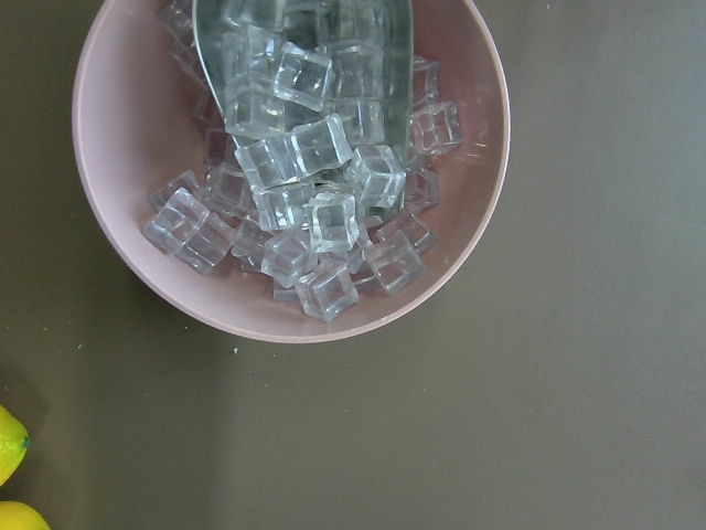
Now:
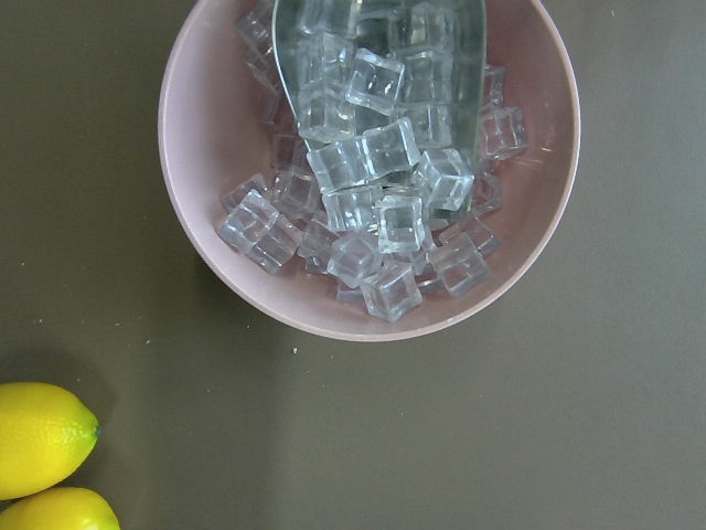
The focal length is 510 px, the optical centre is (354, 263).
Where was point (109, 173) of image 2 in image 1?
[31, 170]
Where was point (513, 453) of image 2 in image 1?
[457, 444]
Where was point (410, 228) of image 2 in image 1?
[343, 226]
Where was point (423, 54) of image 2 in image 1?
[353, 48]
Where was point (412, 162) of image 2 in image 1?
[342, 160]
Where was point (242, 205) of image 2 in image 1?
[167, 205]
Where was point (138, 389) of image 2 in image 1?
[70, 396]
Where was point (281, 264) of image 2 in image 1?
[215, 264]
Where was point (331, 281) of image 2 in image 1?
[267, 280]
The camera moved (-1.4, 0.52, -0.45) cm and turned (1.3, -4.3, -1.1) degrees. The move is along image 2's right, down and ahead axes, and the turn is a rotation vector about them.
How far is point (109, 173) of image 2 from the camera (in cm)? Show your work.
In image 1: (31, 170)
Lens distortion: small
Without the rotation = (31, 170) rotated by (-1.3, 4.3, 1.1) degrees = (85, 180)
Parallax in x = 85 − 109 = -24 px
Pixels from centre = 85 − 354 = -269 px
Depth = (focal length × move right − pixels from centre × move ahead) ÷ parallax = (510 × (-1.4) − (-269) × (-0.45)) ÷ (-24) = (-714 − 121.05) ÷ (-24) = -835.05 ÷ (-24) = 34.8 cm
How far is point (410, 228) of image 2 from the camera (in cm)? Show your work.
In image 1: (343, 226)
Lens distortion: small
Without the rotation = (343, 226) rotated by (-1.3, 4.3, 1.1) degrees = (382, 238)
Parallax in x = 382 − 410 = -28 px
Pixels from centre = 382 − 354 = 28 px
Depth = (focal length × move right − pixels from centre × move ahead) ÷ parallax = (510 × (-1.4) − 28 × (-0.45)) ÷ (-28) = (-714 − (-12.6)) ÷ (-28) = -701.4 ÷ (-28) = 25.1 cm
